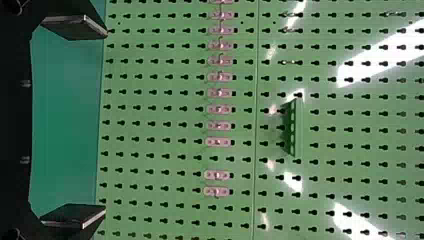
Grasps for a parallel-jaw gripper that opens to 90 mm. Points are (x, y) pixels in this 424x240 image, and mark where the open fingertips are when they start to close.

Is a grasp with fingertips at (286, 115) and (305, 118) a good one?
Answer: Yes

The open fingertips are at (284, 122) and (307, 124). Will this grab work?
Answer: Yes

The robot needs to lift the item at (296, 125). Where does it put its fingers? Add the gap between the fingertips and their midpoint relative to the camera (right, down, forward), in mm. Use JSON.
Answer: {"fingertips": [[285, 123], [305, 127]], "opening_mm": 56, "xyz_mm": [229, 10, 600]}

